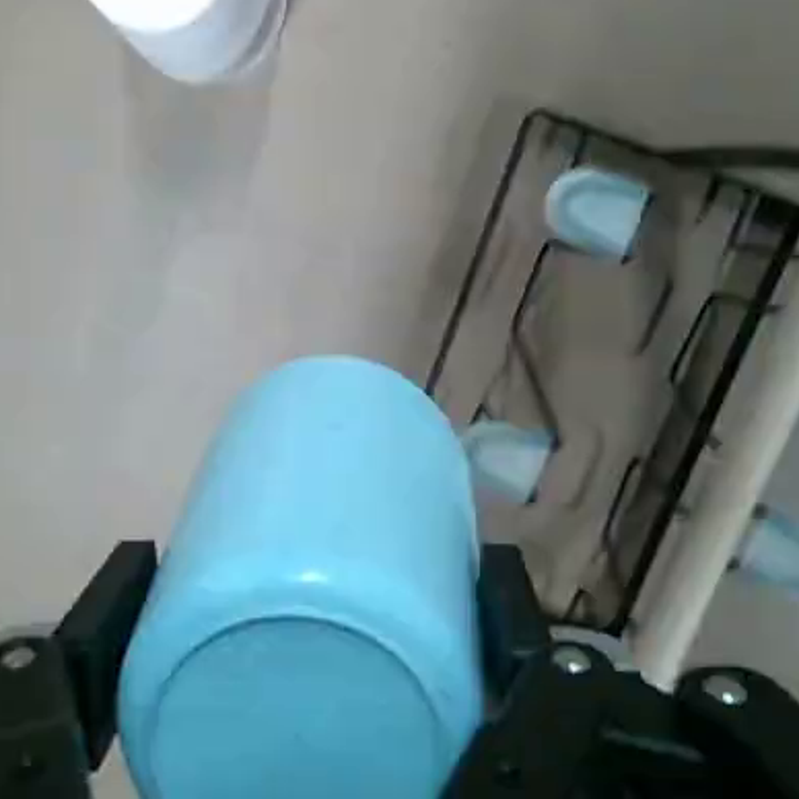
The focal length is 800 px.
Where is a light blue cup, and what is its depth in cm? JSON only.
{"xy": [303, 664], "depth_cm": 11.1}
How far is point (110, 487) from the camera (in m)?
0.397
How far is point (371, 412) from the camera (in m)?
0.159
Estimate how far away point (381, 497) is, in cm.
13.3
